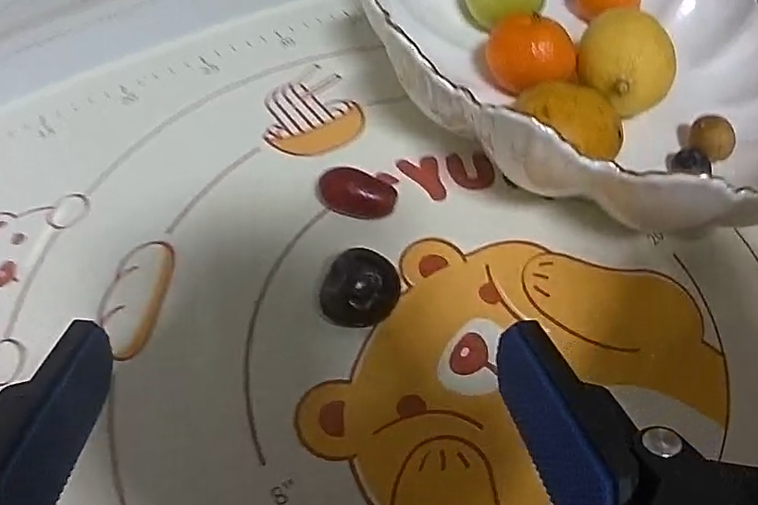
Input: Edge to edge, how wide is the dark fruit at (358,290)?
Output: Approx. 1 inch.
